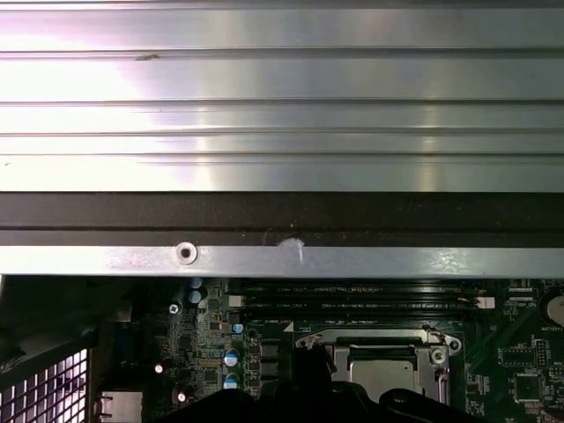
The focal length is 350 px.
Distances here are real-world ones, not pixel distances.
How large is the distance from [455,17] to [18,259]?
30.6cm

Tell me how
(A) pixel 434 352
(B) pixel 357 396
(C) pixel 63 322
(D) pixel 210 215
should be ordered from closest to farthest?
(D) pixel 210 215 → (B) pixel 357 396 → (C) pixel 63 322 → (A) pixel 434 352

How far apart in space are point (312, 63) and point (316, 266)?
0.730 ft

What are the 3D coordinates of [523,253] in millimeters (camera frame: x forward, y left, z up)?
(75, -52, -8)

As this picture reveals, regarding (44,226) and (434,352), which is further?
(434,352)

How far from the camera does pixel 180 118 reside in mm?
257

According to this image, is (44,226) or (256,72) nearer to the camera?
(44,226)

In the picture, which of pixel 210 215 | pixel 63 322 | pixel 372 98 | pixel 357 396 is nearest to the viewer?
pixel 210 215

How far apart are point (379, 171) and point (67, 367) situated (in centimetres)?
22.0

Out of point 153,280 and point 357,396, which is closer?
point 357,396

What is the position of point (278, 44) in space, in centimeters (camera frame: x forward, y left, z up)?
(26.1, 0.2, 12.9)

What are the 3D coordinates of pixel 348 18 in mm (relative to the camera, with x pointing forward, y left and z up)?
(261, -51, 150)

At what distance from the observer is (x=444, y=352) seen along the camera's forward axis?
8.34 inches

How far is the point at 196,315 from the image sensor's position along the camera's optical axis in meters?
0.221

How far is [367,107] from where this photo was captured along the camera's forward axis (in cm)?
25.5

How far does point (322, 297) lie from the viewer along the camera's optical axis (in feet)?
0.720

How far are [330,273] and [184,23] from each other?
0.258 m

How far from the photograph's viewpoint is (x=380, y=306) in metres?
0.218

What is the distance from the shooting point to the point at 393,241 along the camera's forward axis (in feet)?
0.247

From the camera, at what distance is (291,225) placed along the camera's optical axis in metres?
0.075

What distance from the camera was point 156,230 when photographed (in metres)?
0.076

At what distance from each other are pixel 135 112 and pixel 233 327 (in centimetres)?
17.1

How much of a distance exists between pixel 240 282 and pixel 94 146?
0.153 m
